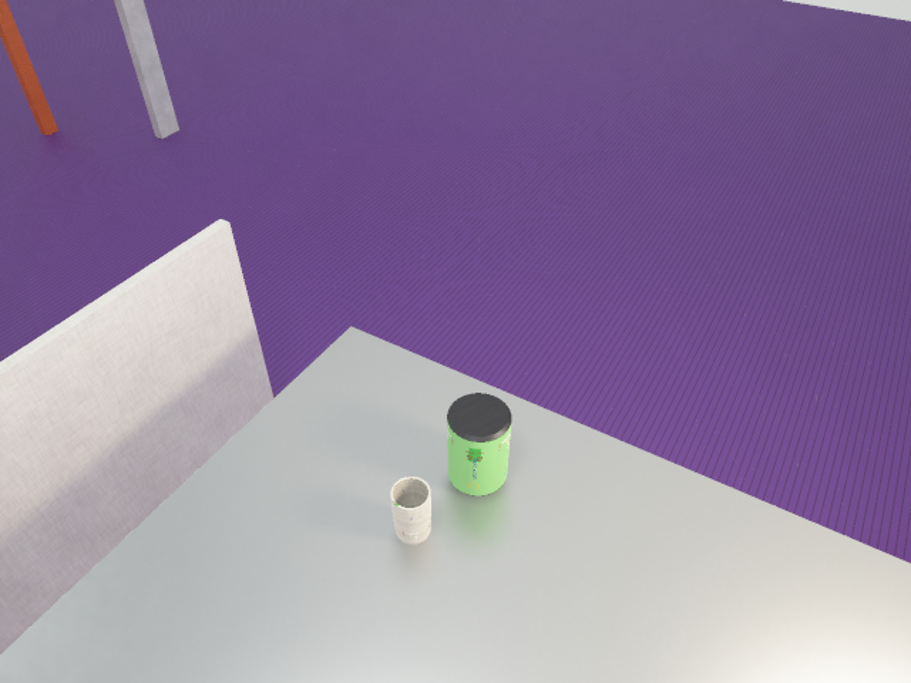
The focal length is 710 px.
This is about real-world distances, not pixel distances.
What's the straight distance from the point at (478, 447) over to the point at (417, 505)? about 11 centimeters
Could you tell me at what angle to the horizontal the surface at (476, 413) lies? about 0°
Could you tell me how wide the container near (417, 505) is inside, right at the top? about 4 centimeters
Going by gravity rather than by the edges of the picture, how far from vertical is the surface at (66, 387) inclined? about 0°
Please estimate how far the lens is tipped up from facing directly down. about 47°
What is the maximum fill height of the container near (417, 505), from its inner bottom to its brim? about 7 centimeters
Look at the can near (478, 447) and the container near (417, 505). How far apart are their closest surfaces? about 5 centimeters
